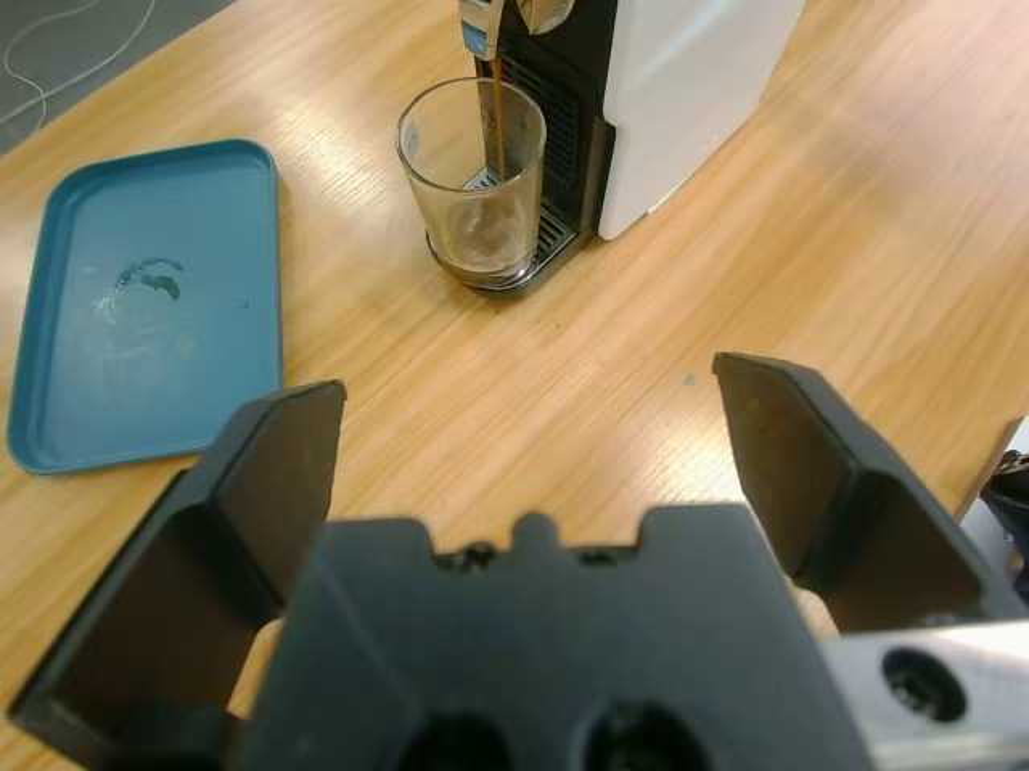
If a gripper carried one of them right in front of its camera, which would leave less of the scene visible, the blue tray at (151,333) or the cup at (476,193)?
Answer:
the blue tray
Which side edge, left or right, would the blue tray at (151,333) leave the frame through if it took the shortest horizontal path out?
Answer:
left
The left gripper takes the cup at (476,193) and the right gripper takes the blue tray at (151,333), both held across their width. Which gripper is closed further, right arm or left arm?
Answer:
left arm
